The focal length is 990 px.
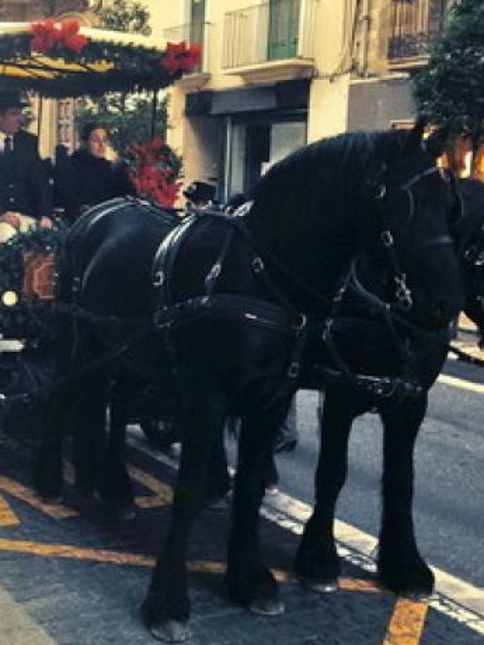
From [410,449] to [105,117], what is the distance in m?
15.5

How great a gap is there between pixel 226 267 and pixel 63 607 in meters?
1.67

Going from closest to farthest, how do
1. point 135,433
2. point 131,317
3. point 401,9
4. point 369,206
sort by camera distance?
point 369,206
point 131,317
point 135,433
point 401,9

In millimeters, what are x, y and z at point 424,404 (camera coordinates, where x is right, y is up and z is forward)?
(812, -367, 4482)

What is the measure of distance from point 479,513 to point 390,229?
112 inches

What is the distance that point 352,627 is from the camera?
14.2ft

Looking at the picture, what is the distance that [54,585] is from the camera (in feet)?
15.0

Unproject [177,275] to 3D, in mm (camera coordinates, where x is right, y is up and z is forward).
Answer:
(-291, 211, 4461)

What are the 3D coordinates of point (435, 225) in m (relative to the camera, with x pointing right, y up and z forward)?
(0.72, 0.37, 3.79)

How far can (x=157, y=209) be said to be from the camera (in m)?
5.56

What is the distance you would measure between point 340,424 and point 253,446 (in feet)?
1.60

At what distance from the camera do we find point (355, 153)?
13.0 ft

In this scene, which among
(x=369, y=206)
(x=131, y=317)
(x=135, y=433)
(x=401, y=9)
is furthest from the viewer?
(x=401, y=9)

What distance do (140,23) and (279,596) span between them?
2051cm

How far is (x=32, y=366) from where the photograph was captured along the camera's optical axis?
6.52 metres

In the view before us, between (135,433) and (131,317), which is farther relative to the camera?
(135,433)

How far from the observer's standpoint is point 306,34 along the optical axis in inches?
882

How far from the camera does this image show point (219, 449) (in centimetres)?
593

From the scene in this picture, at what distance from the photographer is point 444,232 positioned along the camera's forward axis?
3.81m

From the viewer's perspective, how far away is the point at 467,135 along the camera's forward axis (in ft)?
46.4

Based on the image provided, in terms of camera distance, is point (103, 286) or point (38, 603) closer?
point (38, 603)

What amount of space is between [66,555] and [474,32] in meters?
11.4

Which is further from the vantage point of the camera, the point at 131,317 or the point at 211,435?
the point at 131,317
